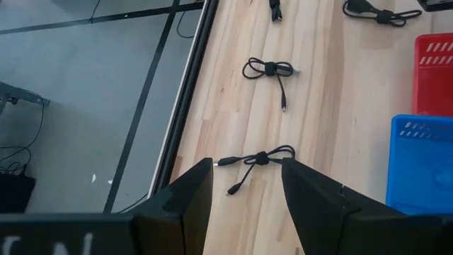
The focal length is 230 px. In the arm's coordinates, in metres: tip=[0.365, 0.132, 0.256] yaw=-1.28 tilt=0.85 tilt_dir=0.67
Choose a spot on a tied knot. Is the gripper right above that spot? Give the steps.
Tied knot: at (262, 156)
Spot straight below the gripper: (307, 211)
Offset right in the picture ~ -0.057 m
Offset up in the picture ~ 0.086 m
Picture right, in the arm's axes = (cos(yaw), sin(yaw)) = (cos(-1.28), sin(-1.28)) = (0.287, -0.958)
Picture up, in the arm's axes = (-sin(yaw), cos(yaw)) = (0.958, 0.287)
Move = offset right * picture right + offset up * picture up = -0.057 * (0.287, -0.958) + 0.086 * (0.958, 0.287) = (0.066, 0.079) m
Goal = tip + move = (0.365, 0.132) + (0.066, 0.079) = (0.431, 0.211) m
Length of the move = sqrt(0.066**2 + 0.079**2) = 0.103 m
Lined up (within 0.02 m)? 0.103 >= 0.02, so no
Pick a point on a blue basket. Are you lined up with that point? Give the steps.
Blue basket: at (420, 162)
Spot straight below the gripper: (307, 211)
Offset right in the picture ~ 0.150 m
Offset up in the picture ~ 0.054 m
Picture right, in the arm's axes = (cos(yaw), sin(yaw)) = (cos(-1.28), sin(-1.28)) = (0.287, -0.958)
Picture up, in the arm's axes = (-sin(yaw), cos(yaw)) = (0.958, 0.287)
Move = offset right * picture right + offset up * picture up = 0.150 * (0.287, -0.958) + 0.054 * (0.958, 0.287) = (0.095, -0.128) m
Goal = tip + move = (0.365, 0.132) + (0.095, -0.128) = (0.460, 0.004) m
Length of the move = sqrt(0.095**2 + (-0.128)**2) = 0.159 m
Lined up (within 0.02 m)? 0.159 >= 0.02, so no
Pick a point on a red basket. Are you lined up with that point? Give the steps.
Red basket: at (433, 70)
Spot straight below the gripper: (307, 211)
Offset right in the picture ~ 0.198 m
Offset up in the picture ~ 0.179 m
Picture right, in the arm's axes = (cos(yaw), sin(yaw)) = (cos(-1.28), sin(-1.28)) = (0.287, -0.958)
Picture up, in the arm's axes = (-sin(yaw), cos(yaw)) = (0.958, 0.287)
Move = offset right * picture right + offset up * picture up = 0.198 * (0.287, -0.958) + 0.179 * (0.958, 0.287) = (0.228, -0.138) m
Goal = tip + move = (0.365, 0.132) + (0.228, -0.138) = (0.593, -0.006) m
Length of the move = sqrt(0.228**2 + (-0.138)**2) = 0.267 m
Lined up (within 0.02 m)? 0.267 >= 0.02, so no
